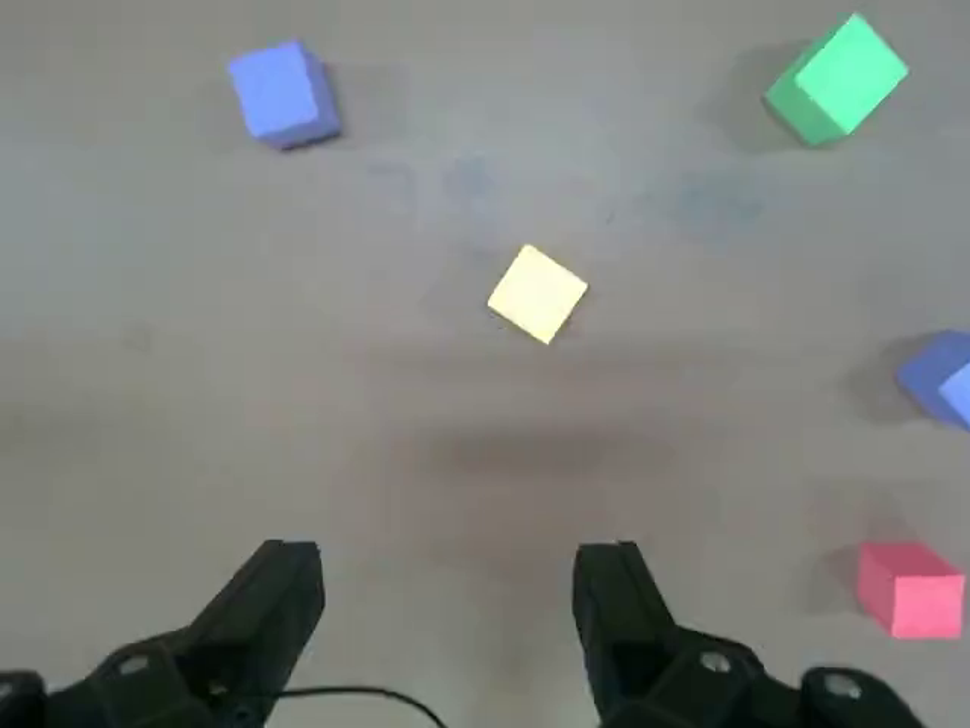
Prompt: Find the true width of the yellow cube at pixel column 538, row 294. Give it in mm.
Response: 64 mm.

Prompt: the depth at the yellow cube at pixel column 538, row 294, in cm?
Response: 48.5 cm.

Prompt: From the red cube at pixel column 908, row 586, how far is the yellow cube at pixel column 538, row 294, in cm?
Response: 42.0 cm.

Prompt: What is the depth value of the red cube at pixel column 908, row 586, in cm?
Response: 51.7 cm.

